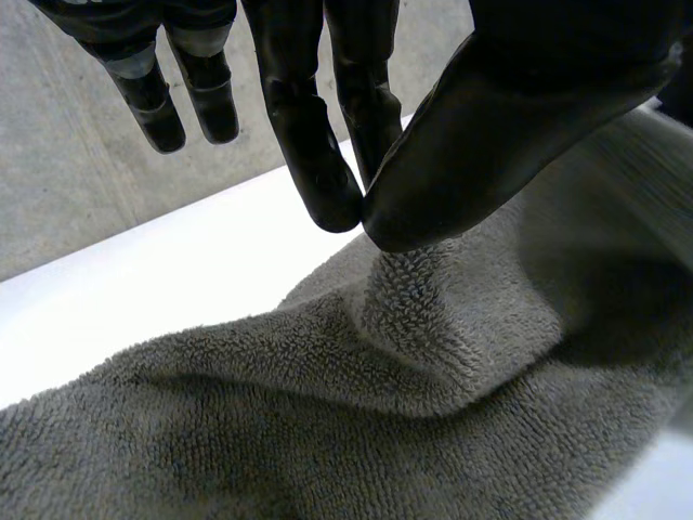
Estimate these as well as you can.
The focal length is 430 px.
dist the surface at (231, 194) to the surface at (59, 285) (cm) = 26.9
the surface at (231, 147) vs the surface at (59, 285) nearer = surface at (59, 285)
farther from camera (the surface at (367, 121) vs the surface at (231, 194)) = surface at (231, 194)
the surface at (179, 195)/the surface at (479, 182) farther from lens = surface at (179, 195)
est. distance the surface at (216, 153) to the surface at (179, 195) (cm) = 9.0
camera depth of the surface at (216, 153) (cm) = 67.7
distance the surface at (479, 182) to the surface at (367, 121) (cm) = 6.8
